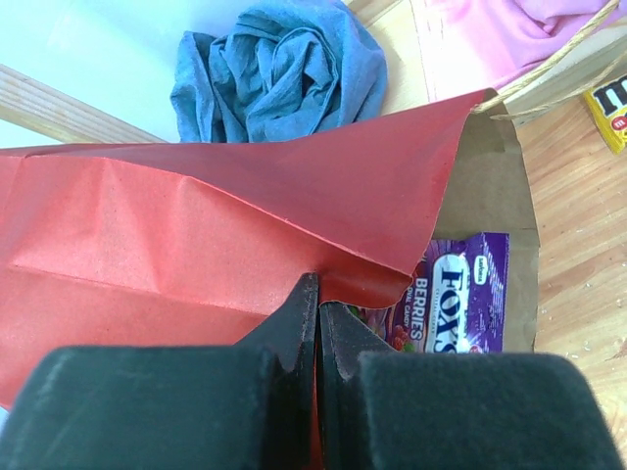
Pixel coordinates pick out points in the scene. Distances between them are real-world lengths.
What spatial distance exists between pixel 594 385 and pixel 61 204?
0.377 meters

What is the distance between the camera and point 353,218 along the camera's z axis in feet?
0.482

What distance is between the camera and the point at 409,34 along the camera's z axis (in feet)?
1.465

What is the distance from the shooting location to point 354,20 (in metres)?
0.411

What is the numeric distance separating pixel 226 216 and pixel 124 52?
0.436 meters

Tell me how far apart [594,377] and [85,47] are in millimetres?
612

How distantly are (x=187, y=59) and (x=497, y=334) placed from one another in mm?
422

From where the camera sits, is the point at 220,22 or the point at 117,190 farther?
the point at 220,22

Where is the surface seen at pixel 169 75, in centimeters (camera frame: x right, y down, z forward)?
(-20.2, -21.9, 51.2)

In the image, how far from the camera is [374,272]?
137 millimetres

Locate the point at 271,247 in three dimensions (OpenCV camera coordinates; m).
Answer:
(-0.018, 0.003, 0.143)

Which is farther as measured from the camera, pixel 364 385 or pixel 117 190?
pixel 117 190

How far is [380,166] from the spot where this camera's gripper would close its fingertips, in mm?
58

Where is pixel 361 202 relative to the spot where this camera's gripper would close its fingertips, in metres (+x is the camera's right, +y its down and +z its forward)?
(0.017, -0.033, 0.004)

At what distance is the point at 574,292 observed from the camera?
31.5cm

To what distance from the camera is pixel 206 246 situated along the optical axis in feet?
0.493

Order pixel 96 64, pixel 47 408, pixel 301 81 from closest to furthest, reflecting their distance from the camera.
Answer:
pixel 47 408 → pixel 301 81 → pixel 96 64

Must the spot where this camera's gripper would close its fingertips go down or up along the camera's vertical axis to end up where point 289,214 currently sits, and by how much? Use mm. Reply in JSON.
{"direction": "up", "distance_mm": 27}

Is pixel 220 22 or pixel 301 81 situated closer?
pixel 301 81

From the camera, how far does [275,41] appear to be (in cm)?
42.8

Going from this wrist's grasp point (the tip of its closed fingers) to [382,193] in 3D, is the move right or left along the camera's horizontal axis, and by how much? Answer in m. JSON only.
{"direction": "right", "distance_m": 0.026}

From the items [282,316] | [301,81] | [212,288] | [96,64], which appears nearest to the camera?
[282,316]

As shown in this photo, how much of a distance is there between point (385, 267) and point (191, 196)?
0.264 ft

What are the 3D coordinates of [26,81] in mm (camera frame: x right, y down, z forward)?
(-252, -135, 325)

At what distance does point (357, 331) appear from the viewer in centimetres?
9.2

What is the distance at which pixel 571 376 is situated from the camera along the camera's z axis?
3.3 cm

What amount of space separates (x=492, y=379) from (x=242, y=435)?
0.022 m
